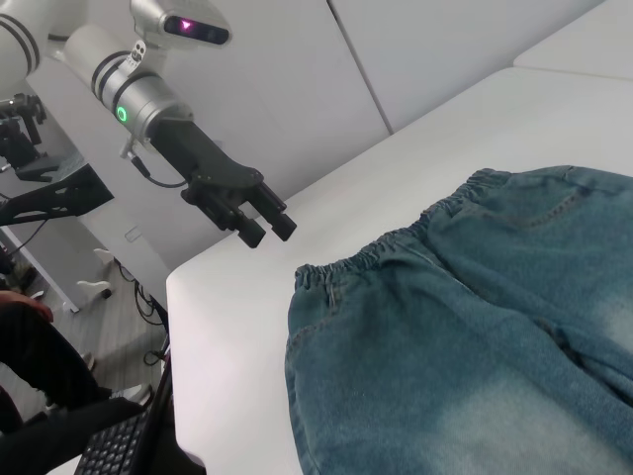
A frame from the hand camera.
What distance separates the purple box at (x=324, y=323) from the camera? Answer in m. not found
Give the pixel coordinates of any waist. (x=396, y=247)
